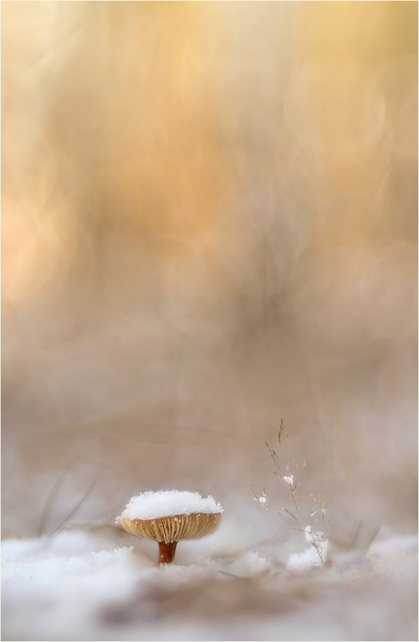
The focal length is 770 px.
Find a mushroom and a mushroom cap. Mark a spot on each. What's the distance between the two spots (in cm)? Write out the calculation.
Mushroom: at (170, 518), depth: about 28.0 cm
Mushroom cap: at (173, 526), depth: about 28.3 cm
Difference across the image: about 0.4 cm
Depth difference = 28.3 - 28.0 = 0.3 cm
Total distance = sqrt(difference across the image^2 + depth difference^2) = sqrt(0.4^2 + 0.3^2) = 0.5 cm
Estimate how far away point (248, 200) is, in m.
0.354
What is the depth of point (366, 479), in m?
0.327
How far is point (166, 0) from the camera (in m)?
0.361
